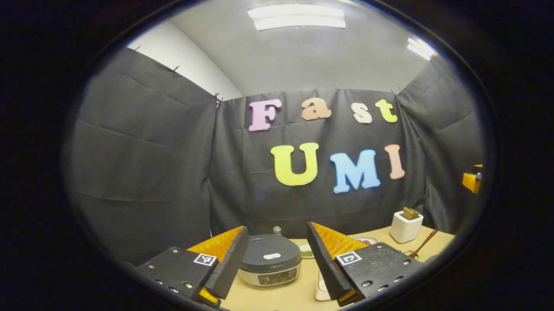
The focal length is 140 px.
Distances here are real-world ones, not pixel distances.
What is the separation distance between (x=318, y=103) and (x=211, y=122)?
38.71 inches

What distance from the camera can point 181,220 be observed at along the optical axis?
26.08 inches

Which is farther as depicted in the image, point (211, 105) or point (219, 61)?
point (219, 61)

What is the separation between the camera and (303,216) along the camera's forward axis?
86.8 centimetres

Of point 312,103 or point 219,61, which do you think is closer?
point 312,103

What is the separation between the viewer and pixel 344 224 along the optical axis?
792 millimetres

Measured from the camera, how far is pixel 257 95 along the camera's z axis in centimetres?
121.2

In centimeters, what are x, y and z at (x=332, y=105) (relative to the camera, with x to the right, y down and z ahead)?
(47.0, -50.6, 104.1)

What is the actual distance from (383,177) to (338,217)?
18.81 inches

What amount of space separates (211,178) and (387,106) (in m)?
1.760

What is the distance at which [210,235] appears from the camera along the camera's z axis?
89.2 cm

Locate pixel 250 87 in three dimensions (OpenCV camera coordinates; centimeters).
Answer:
(-57.0, -170.2, 254.1)

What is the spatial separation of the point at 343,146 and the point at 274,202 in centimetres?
68.7

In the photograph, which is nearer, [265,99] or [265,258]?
[265,258]

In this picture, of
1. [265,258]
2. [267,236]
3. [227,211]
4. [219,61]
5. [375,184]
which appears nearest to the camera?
[265,258]

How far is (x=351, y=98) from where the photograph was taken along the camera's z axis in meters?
1.036

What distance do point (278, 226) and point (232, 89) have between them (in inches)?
107.17

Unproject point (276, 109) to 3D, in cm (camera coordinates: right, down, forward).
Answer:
(-0.8, -47.2, 112.8)

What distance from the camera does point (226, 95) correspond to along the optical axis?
2110 mm

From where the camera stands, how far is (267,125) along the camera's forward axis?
1089 millimetres

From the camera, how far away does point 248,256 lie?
0.279 metres

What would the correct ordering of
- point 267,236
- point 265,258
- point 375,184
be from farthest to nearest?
point 375,184, point 267,236, point 265,258

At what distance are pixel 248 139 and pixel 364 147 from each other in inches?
35.80
